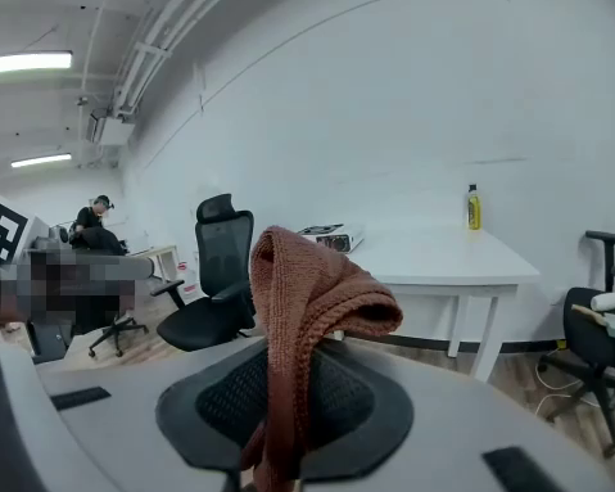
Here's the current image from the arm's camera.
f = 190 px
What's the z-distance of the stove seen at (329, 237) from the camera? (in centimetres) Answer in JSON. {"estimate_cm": 77.7}
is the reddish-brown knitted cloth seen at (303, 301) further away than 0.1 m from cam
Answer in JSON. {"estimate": false}
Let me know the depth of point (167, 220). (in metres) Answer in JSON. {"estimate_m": 2.481}
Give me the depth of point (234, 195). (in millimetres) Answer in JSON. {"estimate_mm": 1621}
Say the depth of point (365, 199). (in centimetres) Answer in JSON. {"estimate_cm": 107.9}
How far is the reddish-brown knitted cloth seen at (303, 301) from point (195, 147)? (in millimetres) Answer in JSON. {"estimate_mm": 2300}
